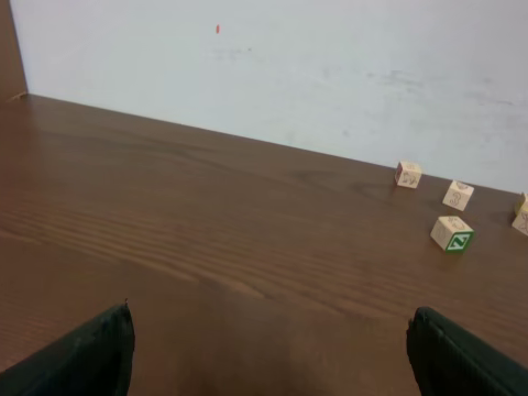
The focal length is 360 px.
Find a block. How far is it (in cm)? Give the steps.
Position in the image: (451, 232)
Edge pixels: (436, 222), (467, 246)
Size in pixels = √((467 − 436)² + (246 − 222)²) = 39 px
Physical size ≈ 4.5 cm
Distance = focal length × physical size / size in pixels = 360 × 4.5 / 39 = 41.5 cm
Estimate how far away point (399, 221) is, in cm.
46.7
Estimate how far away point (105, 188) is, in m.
0.44
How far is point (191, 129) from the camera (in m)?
0.63
